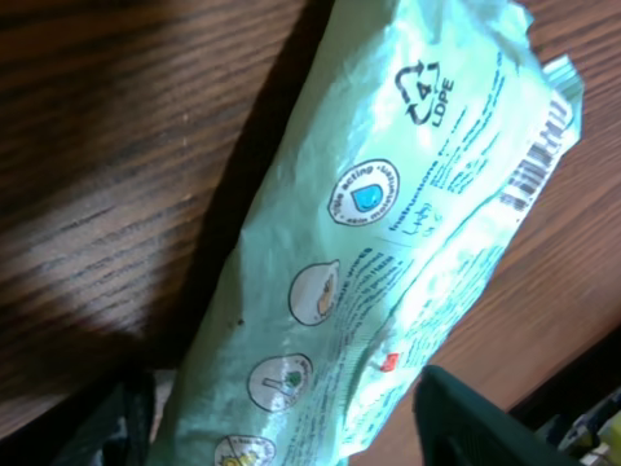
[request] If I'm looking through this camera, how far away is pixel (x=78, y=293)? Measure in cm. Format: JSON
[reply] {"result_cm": 7.2}
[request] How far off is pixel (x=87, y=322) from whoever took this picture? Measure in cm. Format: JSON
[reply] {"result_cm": 7.7}
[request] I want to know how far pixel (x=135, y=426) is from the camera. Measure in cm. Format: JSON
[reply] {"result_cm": 8.7}
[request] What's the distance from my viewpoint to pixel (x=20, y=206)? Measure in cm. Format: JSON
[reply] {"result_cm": 5.9}
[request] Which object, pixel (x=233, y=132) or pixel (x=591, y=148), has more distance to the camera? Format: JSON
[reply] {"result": "pixel (x=591, y=148)"}
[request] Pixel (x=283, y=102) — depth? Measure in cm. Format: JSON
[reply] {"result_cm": 7.5}
